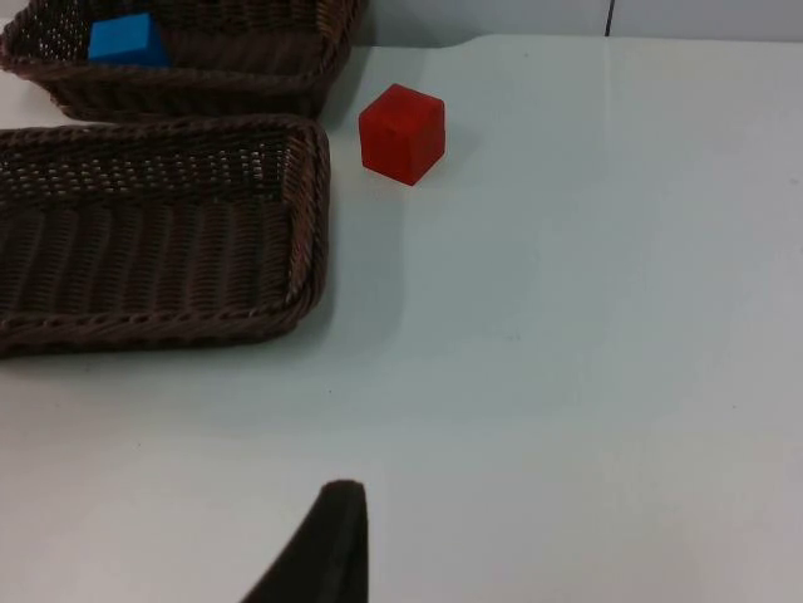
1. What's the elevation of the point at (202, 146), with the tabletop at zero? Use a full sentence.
Relative to the tabletop, the height of the point at (202, 146) is 0.053 meters.
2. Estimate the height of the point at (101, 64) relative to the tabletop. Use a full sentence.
The point at (101, 64) is 0.069 meters above the tabletop.
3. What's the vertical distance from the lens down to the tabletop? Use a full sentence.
The camera is 0.385 meters above the tabletop.
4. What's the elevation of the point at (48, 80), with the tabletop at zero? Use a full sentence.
The point at (48, 80) is 0.057 meters above the tabletop.
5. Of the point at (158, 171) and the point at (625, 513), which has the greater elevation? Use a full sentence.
Of the point at (158, 171) and the point at (625, 513), the point at (158, 171) is higher.
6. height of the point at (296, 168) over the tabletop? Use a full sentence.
Relative to the tabletop, the height of the point at (296, 168) is 0.044 meters.
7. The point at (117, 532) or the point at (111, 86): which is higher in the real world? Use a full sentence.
The one that's higher is the point at (111, 86).
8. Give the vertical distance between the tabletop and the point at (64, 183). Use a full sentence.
Measured up from the tabletop, the point at (64, 183) is at 0.030 meters.
